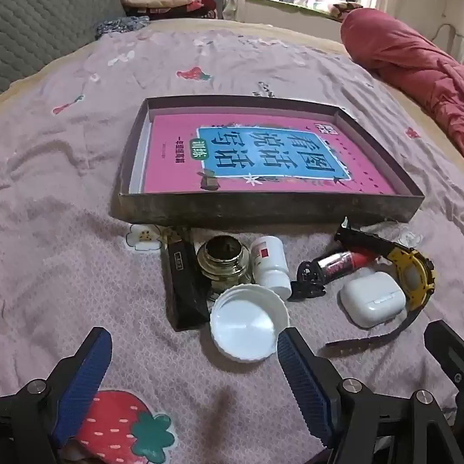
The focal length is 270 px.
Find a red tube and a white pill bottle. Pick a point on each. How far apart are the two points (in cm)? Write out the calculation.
Red tube: at (343, 261), depth: about 20.9 cm
White pill bottle: at (271, 266), depth: about 18.8 cm
Difference across the image: about 7.3 cm
Depth difference = 20.9 - 18.8 = 2.1 cm
Straight-line distance = sqrt(difference across the image^2 + depth difference^2) = sqrt(7.3^2 + 2.1^2) = 7.6 cm
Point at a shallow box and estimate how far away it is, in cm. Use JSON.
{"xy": [267, 209], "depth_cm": 21.1}
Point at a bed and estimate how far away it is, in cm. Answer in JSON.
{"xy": [5, 188], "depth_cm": 25.5}
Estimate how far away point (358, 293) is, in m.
0.183
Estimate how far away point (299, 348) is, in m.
0.093
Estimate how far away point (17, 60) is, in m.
0.507
